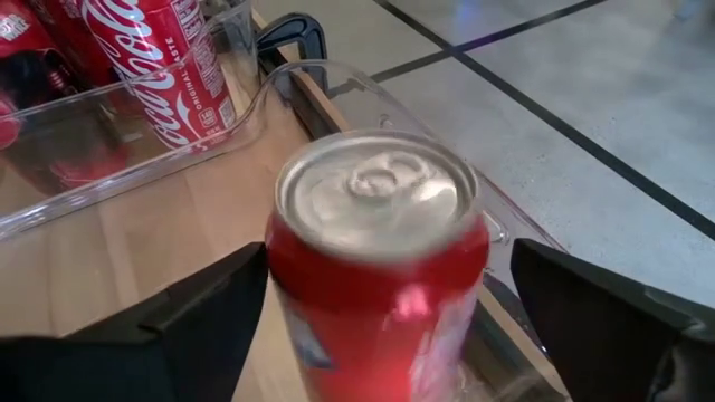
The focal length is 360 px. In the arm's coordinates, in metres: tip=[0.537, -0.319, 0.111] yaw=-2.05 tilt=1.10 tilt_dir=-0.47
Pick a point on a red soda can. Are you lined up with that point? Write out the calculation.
Red soda can: at (378, 191)
Spot straight below the gripper: (391, 263)
Gap right in the picture ≈ -0.005 m
Gap up in the picture ≈ 0.005 m
Picture right, in the arm's axes = (cos(yaw), sin(yaw)) = (cos(-2.05), sin(-2.05)) = (-0.461, -0.887)
Picture up, in the arm's axes = (-sin(yaw), cos(yaw)) = (0.887, -0.461)
Move = gap right · picture right + gap up · picture up = -0.005 · (-0.461, -0.887) + 0.005 · (0.887, -0.461) = (0.007, 0.002) m
Goal = tip + move = (0.537, -0.319) + (0.007, 0.002) = (0.544, -0.317) m
Distance to move = √(0.007² + 0.002²) = 0.007 m
Lined up (within 0.02 m)? 0.007 < 0.02, so yes
